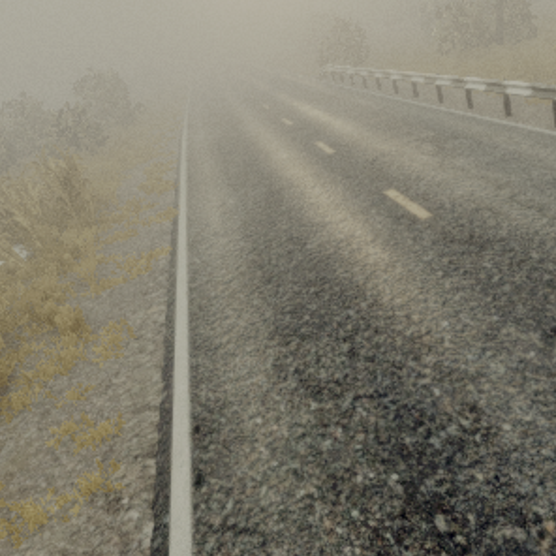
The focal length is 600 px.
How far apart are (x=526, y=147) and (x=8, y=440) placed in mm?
9196

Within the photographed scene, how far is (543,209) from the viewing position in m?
7.59

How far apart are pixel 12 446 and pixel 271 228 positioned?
511cm

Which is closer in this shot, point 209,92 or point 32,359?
point 32,359

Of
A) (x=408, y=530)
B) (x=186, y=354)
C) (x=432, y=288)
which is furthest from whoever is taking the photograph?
(x=186, y=354)

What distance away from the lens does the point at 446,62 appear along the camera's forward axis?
72.9ft

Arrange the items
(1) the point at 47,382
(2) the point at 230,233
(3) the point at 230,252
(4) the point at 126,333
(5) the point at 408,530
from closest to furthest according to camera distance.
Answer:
(5) the point at 408,530, (1) the point at 47,382, (4) the point at 126,333, (3) the point at 230,252, (2) the point at 230,233

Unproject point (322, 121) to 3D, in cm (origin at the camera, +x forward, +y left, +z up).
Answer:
(1831, -140, 489)

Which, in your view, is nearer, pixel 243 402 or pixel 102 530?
pixel 102 530

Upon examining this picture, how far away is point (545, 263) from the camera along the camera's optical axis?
6.24 m

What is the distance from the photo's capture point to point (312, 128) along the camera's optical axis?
1748 centimetres

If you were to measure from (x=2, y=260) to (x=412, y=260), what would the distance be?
33.2 feet

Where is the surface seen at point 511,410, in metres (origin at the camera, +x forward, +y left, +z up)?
(4.40, -1.73, -0.96)

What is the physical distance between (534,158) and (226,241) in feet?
17.4

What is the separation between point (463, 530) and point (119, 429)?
11.9ft

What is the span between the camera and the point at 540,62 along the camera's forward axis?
17.0 meters

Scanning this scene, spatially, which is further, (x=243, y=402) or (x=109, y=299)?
(x=109, y=299)

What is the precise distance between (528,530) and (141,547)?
2.73m

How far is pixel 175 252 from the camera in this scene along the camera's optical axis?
10.6 m

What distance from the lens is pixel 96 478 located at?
17.7ft

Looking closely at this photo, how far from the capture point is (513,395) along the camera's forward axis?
454 centimetres

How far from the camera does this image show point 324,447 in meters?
4.70

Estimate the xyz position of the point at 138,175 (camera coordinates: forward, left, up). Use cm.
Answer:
(1953, 448, 337)
